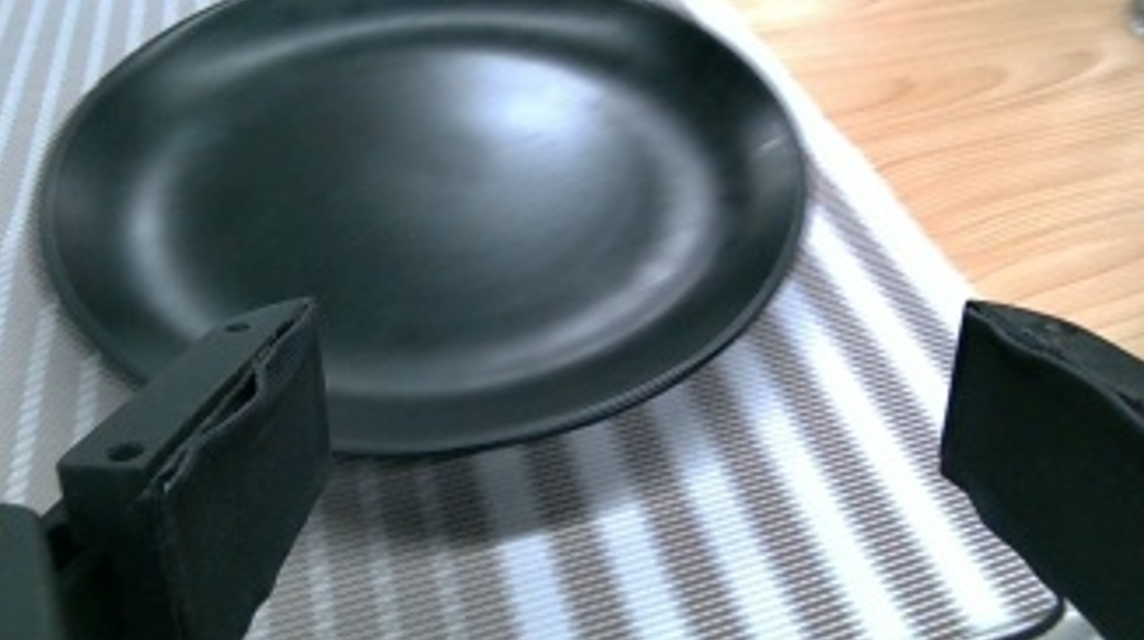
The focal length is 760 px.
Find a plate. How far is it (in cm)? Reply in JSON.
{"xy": [460, 148], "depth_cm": 24.4}
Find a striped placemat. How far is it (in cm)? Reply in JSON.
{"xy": [676, 561], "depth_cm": 16.5}
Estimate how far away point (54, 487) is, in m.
0.170
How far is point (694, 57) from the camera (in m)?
0.257
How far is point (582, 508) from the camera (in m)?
0.172
